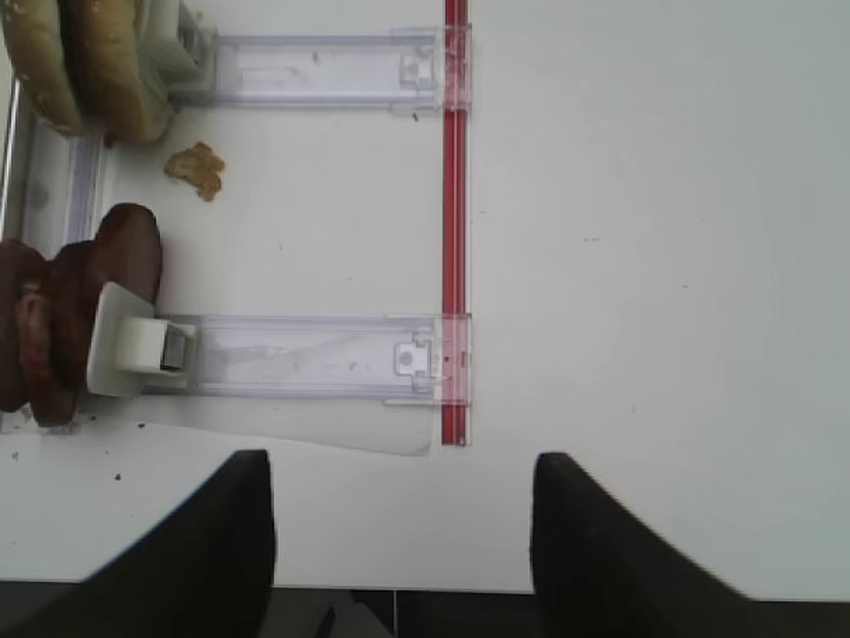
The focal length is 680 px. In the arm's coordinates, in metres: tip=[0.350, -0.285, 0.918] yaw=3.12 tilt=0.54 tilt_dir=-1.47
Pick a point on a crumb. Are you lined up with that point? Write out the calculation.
Crumb: at (195, 165)
Where the gripper would land: (427, 460)
Offset right in the image ≈ -0.102 m
Offset up in the image ≈ 0.127 m
Image right, in the arm's axes = (cos(yaw), sin(yaw)) = (cos(3.12), sin(3.12)) = (-1.000, 0.022)
Image up, in the arm's axes = (-sin(yaw), cos(yaw)) = (-0.022, -1.000)
Move = offset right × image right + offset up × image up = -0.102 × (-1.000, 0.022) + 0.127 × (-0.022, -1.000) = (0.099, -0.129) m
Target = tip + move = (0.350, -0.285) + (0.099, -0.129) = (0.449, -0.414) m
Distance to move = √(0.099² + (-0.129)²) = 0.163 m
Lined up (within 0.02 m)? 0.163 ≥ 0.02, so no
